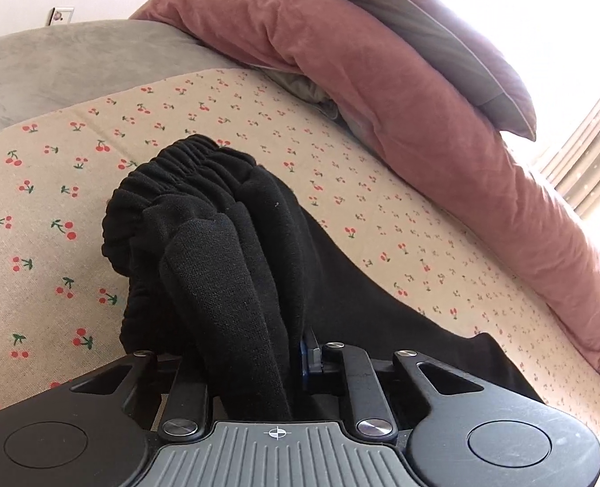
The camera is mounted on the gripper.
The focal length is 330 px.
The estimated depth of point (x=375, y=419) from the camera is 6.3 centimetres.
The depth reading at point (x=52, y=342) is 12.4 centimetres.
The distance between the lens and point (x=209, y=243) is 8.7 centimetres.
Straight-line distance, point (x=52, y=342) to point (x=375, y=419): 15.0 centimetres.
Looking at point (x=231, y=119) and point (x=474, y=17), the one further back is point (x=474, y=17).
